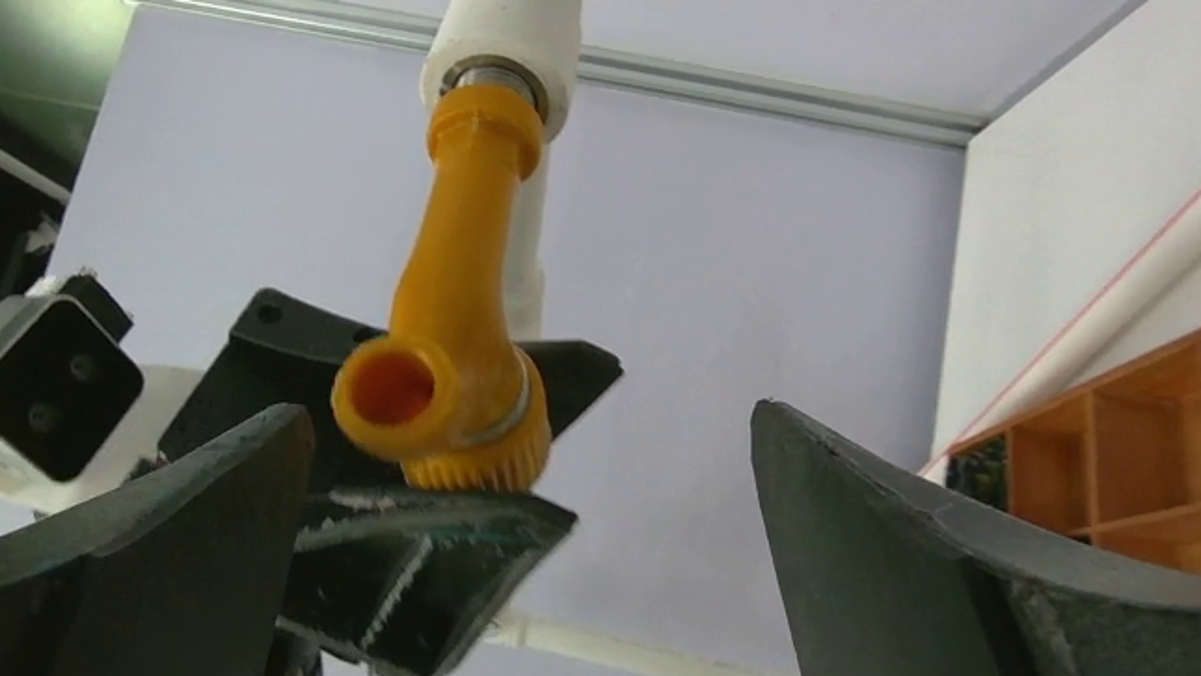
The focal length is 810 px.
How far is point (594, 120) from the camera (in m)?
0.86
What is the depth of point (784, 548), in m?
0.13
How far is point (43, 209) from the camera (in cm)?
253.0
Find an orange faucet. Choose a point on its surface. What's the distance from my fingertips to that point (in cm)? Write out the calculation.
Where the fingertips would meet: pixel (527, 417), depth ≈ 15.0 cm
Orange faucet: pixel (438, 390), depth ≈ 13.4 cm
Ahead = object depth − fingertip depth = 13.4 − 15.0 = -1.6 cm
Right of the fingertips ≈ -1.5 cm
Down from the fingertips ≈ -0.6 cm
Distance = √(ahead² + right² + down²) = √((-1.6)² + (-1.5)² + (-0.6)²) = 2.3 cm
